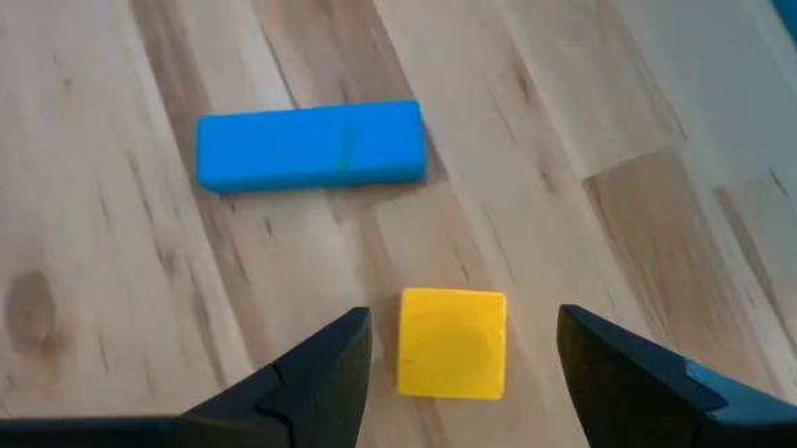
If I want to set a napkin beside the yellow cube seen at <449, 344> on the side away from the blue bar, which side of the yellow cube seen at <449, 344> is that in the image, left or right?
Right
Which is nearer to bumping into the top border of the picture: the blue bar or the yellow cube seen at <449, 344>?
The blue bar
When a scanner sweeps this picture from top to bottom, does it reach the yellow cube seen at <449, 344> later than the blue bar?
Yes
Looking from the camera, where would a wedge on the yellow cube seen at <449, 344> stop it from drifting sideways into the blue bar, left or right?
Left
